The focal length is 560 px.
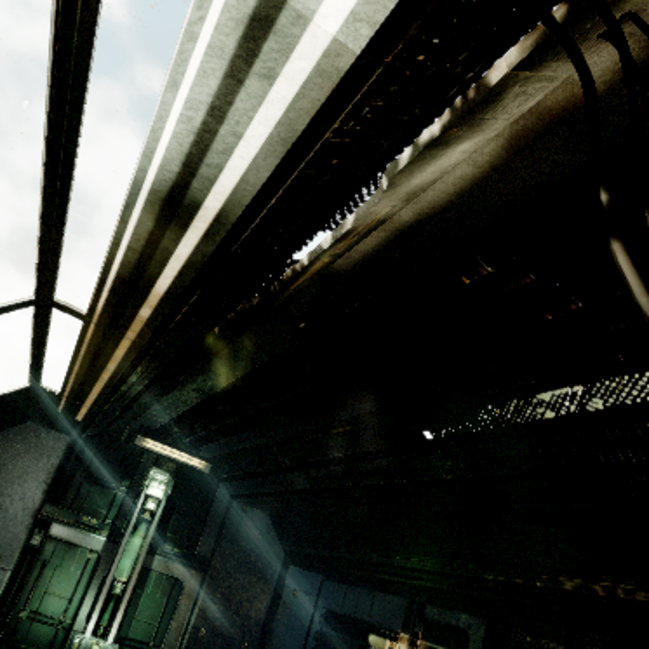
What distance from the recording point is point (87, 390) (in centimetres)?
697

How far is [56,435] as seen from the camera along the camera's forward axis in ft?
34.7

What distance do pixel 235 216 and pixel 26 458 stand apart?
9603 mm

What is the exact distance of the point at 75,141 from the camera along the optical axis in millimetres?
2717

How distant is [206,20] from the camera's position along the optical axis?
78.3 inches

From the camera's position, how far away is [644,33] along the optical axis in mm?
2278

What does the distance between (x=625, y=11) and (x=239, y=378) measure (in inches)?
219

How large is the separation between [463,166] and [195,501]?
10.3 meters

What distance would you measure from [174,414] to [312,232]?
7.99 metres

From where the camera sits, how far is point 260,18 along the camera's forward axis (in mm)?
1933

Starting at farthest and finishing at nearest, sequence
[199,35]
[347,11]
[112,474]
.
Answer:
[112,474] → [199,35] → [347,11]

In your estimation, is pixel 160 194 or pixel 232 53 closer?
pixel 232 53

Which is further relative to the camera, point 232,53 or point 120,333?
point 120,333

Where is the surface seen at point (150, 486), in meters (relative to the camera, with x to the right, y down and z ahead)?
(-3.54, 3.30, 10.67)

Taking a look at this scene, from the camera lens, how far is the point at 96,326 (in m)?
4.82

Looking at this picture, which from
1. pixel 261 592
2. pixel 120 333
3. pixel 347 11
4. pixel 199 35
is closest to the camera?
pixel 347 11

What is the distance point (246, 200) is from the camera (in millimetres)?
2755

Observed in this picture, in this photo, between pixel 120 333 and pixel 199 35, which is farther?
pixel 120 333

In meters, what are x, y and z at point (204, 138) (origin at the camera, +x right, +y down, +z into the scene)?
(-0.53, -0.78, 2.47)

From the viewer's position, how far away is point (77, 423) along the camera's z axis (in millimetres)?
9246

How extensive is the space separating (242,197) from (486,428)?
3.69 meters

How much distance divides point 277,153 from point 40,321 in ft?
12.2

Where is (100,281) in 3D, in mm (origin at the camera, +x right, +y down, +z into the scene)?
(-1641, -293, 3986)
